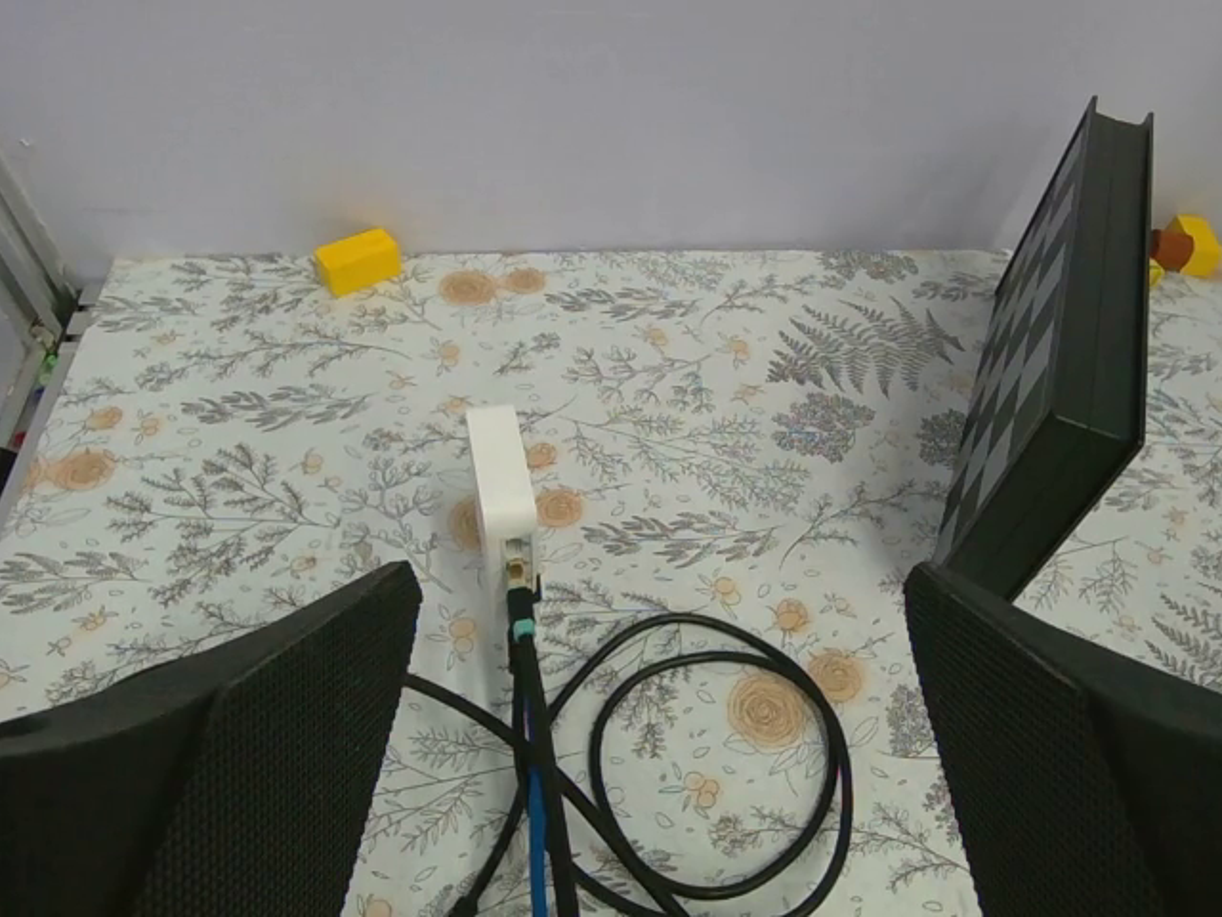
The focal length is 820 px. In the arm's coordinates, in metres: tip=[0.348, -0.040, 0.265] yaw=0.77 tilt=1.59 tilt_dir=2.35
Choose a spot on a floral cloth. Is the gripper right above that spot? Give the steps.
Floral cloth: at (736, 386)
Where the gripper would land: (608, 909)
Error right in the picture: about 0.065 m
Error up in the picture: about 0.313 m
Picture right, in the arm's axes = (cos(yaw), sin(yaw)) = (cos(0.77), sin(0.77)) = (0.718, 0.696)
Picture up, in the arm's axes = (-sin(yaw), cos(yaw)) = (-0.696, 0.718)
Move = error right * picture right + error up * picture up = 0.065 * (0.718, 0.696) + 0.313 * (-0.696, 0.718) = (-0.171, 0.270) m
New position = tip + move = (0.348, -0.040) + (-0.171, 0.270) = (0.177, 0.230) m
Distance to move = sqrt((-0.171)^2 + 0.270^2) = 0.320 m
Lined up (within 0.02 m)? 0.320 >= 0.02, so no
